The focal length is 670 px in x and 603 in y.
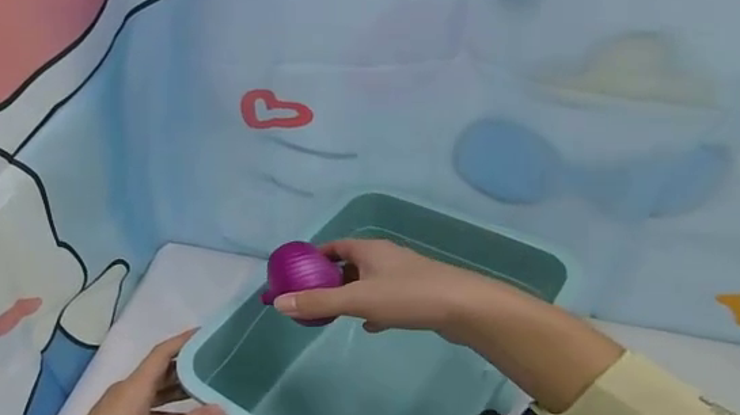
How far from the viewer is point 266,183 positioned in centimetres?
74.8

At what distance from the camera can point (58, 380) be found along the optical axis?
64.6cm

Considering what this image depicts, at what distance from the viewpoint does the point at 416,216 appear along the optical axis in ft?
2.33

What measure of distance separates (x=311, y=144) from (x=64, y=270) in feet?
0.92

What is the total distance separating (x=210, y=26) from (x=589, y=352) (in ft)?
1.35

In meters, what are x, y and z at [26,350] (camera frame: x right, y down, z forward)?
(-0.322, 0.154, 0.580)

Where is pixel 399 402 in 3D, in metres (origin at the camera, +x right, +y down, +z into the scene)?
(0.026, 0.215, 0.690)

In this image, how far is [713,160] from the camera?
0.64 metres

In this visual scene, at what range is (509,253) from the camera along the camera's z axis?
68.3 centimetres

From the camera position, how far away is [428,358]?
738mm

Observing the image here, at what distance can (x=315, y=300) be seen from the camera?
19.01 inches

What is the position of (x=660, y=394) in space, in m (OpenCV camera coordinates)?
(0.145, 0.109, 0.399)

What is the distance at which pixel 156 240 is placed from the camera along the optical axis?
32.50 inches

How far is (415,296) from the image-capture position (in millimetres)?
443
